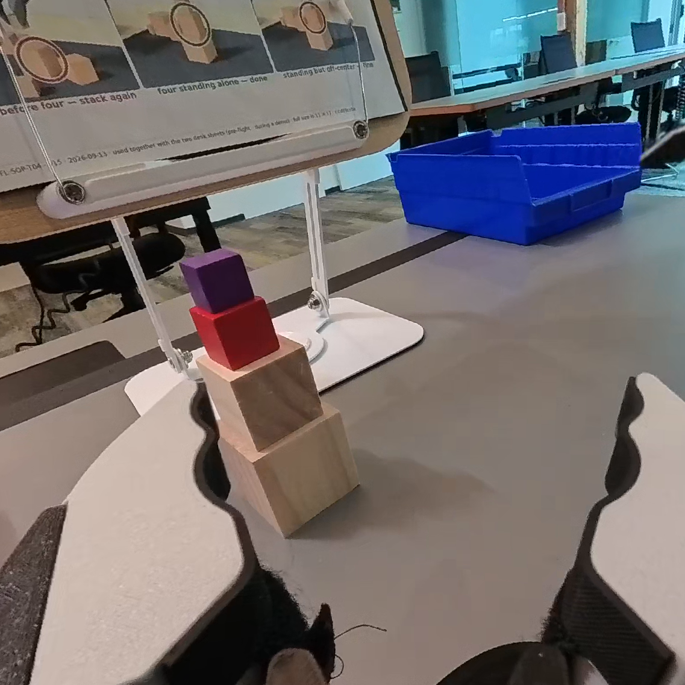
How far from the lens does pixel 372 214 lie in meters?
4.264

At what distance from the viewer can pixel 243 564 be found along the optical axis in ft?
0.237

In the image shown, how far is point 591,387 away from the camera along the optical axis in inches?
11.62

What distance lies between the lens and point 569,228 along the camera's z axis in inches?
23.51

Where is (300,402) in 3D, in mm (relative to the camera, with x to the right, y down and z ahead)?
(-17, 31, 237)

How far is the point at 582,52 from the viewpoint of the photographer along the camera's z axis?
416.4 cm

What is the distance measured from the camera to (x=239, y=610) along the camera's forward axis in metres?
0.068

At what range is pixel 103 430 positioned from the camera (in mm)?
393

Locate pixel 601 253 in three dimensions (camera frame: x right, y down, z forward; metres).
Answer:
(0.288, -0.095, 0.508)

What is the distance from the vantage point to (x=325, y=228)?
4.103m

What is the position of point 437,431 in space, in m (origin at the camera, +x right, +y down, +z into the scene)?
(0.062, 0.057, 0.294)

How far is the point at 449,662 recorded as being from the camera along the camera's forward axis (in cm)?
16.5

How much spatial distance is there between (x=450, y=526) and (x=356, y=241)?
576mm
